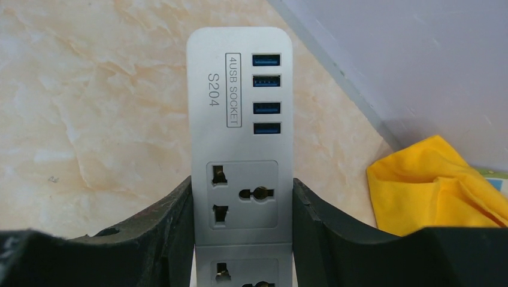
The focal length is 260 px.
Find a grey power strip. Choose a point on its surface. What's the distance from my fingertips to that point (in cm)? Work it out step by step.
Where the fingertips would meet: at (247, 181), depth ≈ 14.9 cm
Grey power strip: at (241, 89), depth ≈ 12.0 cm
Ahead = object depth - fingertip depth = 12.0 - 14.9 = -2.9 cm
Right of the fingertips ≈ -0.2 cm
Down from the fingertips ≈ -4.6 cm
Straight-line distance = √(ahead² + right² + down²) = √((-2.9)² + (-0.2)² + (-4.6)²) = 5.4 cm
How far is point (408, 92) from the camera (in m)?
0.296
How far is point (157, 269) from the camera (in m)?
0.069
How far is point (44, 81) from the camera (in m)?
0.196
